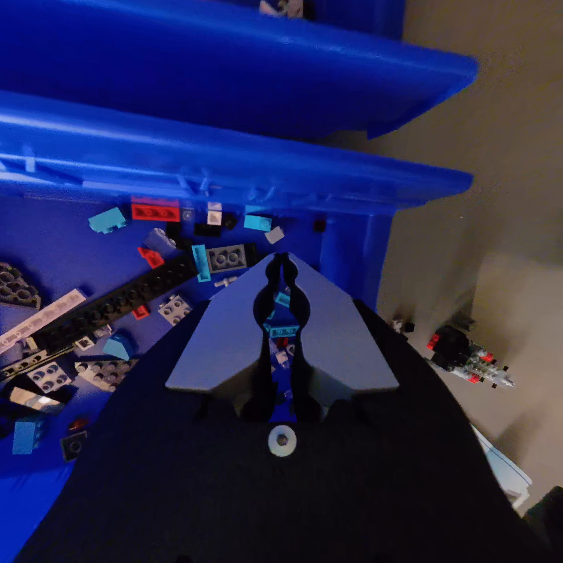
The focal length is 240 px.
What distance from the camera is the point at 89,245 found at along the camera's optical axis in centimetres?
13.7

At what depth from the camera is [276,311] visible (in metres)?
0.18

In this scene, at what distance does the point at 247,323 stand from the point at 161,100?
0.09 metres

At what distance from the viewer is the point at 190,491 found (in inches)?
1.71

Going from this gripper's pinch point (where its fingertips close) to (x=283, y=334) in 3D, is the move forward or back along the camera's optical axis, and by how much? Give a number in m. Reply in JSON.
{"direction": "forward", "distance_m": 0.030}

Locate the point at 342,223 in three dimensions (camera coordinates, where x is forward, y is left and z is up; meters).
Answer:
(0.152, -0.039, 0.037)

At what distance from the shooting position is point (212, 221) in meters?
0.15

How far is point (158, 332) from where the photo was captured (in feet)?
0.52

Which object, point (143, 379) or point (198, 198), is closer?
point (143, 379)

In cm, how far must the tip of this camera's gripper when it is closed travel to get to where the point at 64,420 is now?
18.2

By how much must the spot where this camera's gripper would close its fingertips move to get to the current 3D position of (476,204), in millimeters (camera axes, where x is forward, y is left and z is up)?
(55, -171, 51)

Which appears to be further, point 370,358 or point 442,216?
point 442,216

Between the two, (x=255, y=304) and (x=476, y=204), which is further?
(x=476, y=204)

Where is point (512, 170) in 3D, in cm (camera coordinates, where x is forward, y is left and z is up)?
(20.8, -20.3, 9.8)

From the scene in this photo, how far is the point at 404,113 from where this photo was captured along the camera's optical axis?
99 millimetres

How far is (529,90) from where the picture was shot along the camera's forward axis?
192 mm

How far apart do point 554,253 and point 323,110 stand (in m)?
0.31

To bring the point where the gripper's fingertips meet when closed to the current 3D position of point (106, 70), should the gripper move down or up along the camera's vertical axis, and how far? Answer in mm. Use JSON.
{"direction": "up", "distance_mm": 44}

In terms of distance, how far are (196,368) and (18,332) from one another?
13.9cm

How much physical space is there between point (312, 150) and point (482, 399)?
0.36m

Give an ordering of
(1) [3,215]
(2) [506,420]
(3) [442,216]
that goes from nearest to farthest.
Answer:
(1) [3,215], (3) [442,216], (2) [506,420]

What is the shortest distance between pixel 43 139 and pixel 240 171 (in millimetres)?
45

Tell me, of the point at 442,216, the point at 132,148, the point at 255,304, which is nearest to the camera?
the point at 132,148

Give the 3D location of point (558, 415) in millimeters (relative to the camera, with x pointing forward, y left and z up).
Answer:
(331, -389, -188)

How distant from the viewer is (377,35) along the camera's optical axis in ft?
0.35

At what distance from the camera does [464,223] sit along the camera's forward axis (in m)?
0.21

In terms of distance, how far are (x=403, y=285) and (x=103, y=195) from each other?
0.723 feet
